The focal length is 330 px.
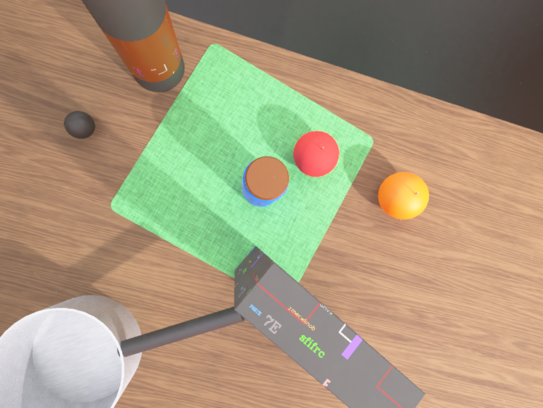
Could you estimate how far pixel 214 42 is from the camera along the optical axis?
57.5 cm

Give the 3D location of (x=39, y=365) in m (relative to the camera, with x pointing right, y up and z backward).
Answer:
(-0.356, -0.247, -0.507)

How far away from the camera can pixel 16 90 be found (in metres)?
0.534

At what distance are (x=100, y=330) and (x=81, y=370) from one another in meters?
0.065

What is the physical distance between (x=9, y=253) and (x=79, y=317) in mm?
148

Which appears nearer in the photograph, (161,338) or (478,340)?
(161,338)

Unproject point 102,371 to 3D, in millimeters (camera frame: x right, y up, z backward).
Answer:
(-263, -261, -516)

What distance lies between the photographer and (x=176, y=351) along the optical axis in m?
0.534

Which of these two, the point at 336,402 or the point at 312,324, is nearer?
the point at 312,324

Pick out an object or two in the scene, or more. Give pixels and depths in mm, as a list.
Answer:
- box (317, 337): 294 mm
- pot (83, 352): 515 mm
- jar (265, 181): 446 mm
- ball (79, 124): 502 mm

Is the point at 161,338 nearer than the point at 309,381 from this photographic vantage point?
Yes

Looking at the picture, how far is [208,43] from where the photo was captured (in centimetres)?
57.4

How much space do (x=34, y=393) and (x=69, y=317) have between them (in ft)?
0.359

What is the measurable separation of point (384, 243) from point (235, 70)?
400 millimetres

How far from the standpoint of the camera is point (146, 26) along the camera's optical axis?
0.391 metres

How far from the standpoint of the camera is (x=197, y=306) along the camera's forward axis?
54.2 cm

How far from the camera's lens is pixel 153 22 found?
0.393 m

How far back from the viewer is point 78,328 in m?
0.516
